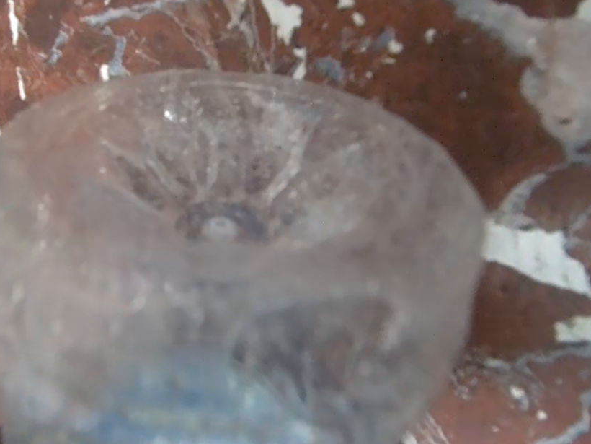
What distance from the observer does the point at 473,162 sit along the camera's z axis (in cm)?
10.1

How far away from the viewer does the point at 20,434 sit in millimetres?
81

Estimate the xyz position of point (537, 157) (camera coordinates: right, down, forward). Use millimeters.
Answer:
(42, -12, 99)

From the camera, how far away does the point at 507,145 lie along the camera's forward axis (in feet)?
0.324

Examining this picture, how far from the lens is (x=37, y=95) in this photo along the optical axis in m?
0.109

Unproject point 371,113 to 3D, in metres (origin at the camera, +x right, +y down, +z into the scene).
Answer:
(0.014, -0.020, 0.098)

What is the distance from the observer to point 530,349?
0.376 ft

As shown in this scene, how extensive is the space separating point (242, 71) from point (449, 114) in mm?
40

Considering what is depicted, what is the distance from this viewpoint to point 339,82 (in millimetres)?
98

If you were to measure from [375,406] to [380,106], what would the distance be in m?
0.054

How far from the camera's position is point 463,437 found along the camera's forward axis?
12.6 cm

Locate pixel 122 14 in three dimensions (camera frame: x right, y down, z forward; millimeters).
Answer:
(-38, -43, 98)

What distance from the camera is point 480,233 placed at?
10.5 cm

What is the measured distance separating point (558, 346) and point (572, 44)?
2.17 inches

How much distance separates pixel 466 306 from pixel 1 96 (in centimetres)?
11.7

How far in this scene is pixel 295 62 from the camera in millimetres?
98
